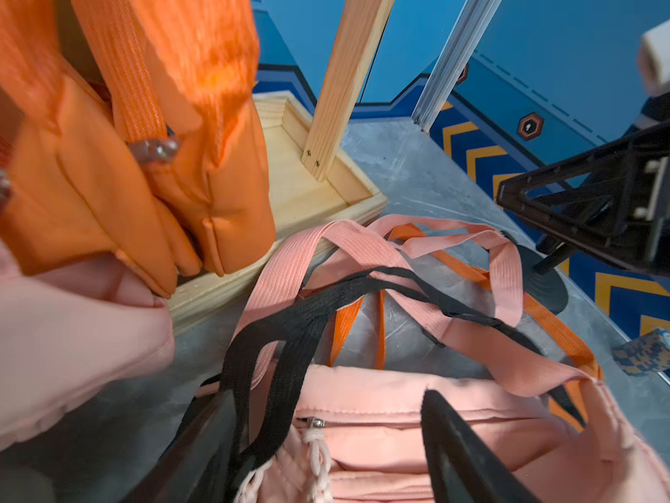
How far from the camera would you say the orange bag near [175, 51] is? Answer: Close to 0.064 m.
Based on the wrist camera, what up or down move of the end effector aligns it with the orange bag near [175, 51]? Answer: That's 0.096 m up, gripper frame.
left/right distance from the fingertips to the orange bag near [175, 51] Answer: Probably 0.035 m left.
